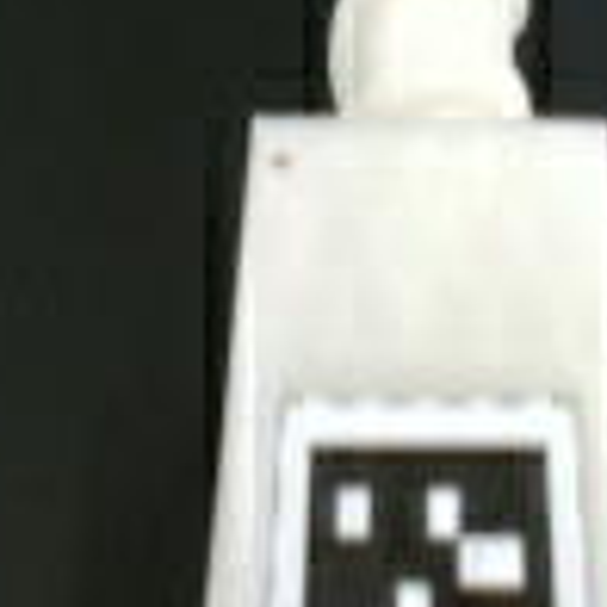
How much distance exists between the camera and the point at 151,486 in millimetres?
123

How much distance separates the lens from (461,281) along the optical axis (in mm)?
86

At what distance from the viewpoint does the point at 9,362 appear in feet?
0.43

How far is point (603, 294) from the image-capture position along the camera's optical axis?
86mm

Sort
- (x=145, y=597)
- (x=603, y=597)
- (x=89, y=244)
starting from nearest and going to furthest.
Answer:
(x=603, y=597), (x=145, y=597), (x=89, y=244)

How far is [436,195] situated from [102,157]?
0.07m

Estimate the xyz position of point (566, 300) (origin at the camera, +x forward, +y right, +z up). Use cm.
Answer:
(8.5, 2.3, 0.0)

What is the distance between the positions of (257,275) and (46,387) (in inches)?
1.99

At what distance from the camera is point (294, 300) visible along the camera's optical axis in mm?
87

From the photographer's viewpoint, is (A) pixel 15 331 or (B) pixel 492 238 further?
(A) pixel 15 331

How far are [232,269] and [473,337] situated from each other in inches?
2.20

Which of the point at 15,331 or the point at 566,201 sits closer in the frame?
the point at 566,201

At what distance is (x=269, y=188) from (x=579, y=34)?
7.2cm

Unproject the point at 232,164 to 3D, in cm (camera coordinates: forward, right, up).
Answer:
(14.2, -1.0, 1.1)

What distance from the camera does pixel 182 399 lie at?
0.13 m

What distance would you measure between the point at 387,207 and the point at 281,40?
0.212ft

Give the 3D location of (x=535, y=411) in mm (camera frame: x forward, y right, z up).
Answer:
(82, 20, -5)

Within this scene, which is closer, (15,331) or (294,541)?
(294,541)

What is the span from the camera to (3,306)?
0.445ft

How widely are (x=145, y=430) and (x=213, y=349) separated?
0.01m

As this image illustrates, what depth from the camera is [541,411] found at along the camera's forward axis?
82mm

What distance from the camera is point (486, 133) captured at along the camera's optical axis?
0.300 feet

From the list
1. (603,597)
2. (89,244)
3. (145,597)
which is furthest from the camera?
(89,244)
